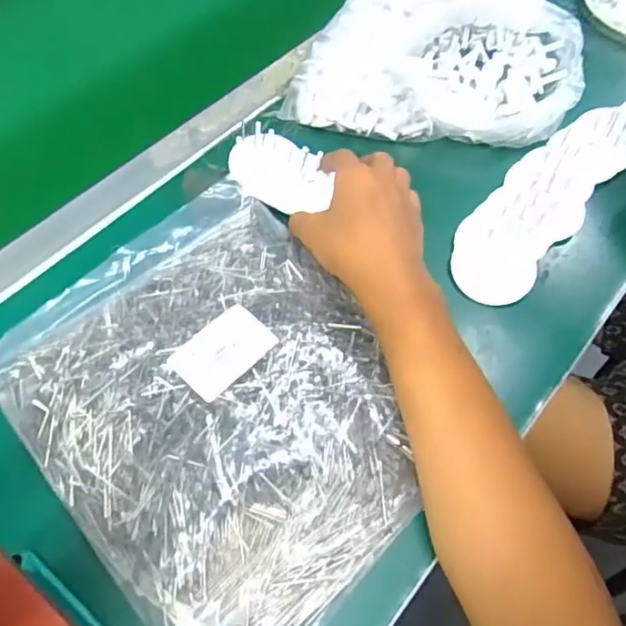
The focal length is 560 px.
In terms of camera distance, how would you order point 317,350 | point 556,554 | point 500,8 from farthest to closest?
1. point 500,8
2. point 317,350
3. point 556,554

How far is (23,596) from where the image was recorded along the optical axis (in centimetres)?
26.2

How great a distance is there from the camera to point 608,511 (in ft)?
1.571

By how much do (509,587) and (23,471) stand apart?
0.301 metres

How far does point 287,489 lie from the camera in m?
0.340

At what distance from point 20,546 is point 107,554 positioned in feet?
0.177

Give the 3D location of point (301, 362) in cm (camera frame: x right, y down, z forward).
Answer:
(-0.7, 3.2, 36.1)

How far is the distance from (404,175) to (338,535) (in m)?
0.260

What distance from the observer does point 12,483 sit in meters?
0.355

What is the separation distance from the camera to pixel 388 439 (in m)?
0.348

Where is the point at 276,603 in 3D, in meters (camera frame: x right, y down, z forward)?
(-0.021, 0.165, 0.320)

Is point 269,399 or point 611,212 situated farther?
point 611,212

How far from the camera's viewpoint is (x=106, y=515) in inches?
12.92

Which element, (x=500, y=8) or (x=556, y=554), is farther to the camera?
(x=500, y=8)

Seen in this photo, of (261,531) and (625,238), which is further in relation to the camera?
(625,238)

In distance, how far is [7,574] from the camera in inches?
10.55

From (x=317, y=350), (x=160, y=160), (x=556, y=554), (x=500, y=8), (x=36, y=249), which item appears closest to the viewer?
(x=556, y=554)

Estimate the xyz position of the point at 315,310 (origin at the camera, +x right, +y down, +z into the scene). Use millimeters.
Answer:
(1, -2, 385)

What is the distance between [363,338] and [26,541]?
241mm

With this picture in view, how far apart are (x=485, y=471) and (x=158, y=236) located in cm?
28.5

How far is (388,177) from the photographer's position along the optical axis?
0.400 m

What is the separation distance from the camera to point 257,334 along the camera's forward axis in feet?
1.180

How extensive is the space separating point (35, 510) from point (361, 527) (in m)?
0.203
